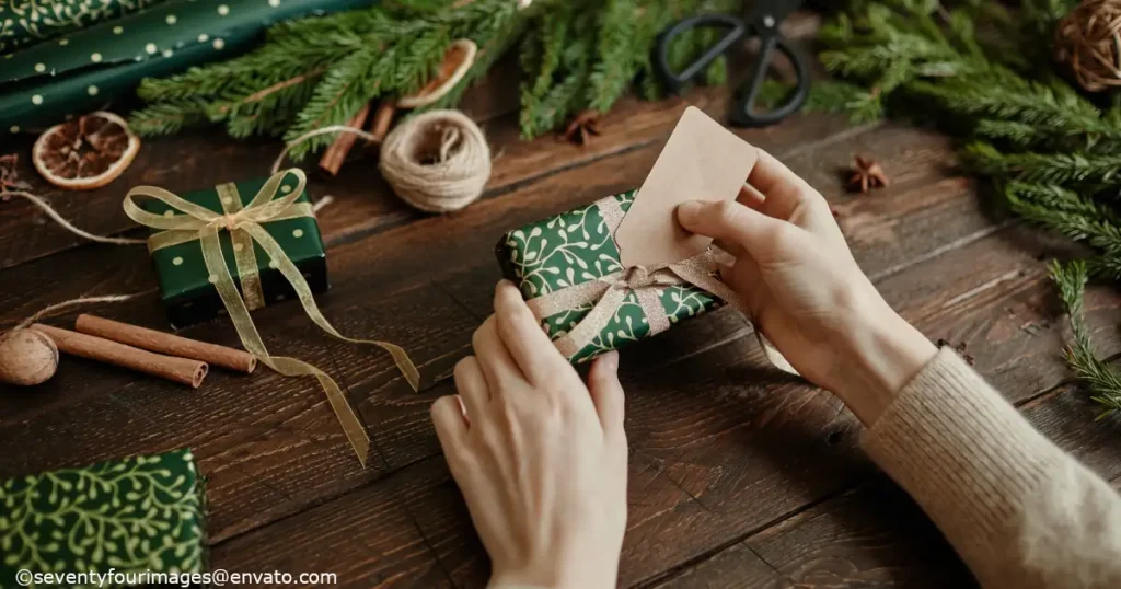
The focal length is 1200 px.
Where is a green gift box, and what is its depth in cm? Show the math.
Pixel: (590, 263)
Edge pixels: (505, 235), (711, 310)
Size in the image = √((711 − 505)² + (310 − 235)²) = 219 px
Real size ≈ 10.5 cm
Distance = focal length × real size / size in the image = 1200 × 10.5 / 219 = 57.5 cm
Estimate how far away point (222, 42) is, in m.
0.698
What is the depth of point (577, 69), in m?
0.735
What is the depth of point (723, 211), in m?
0.568
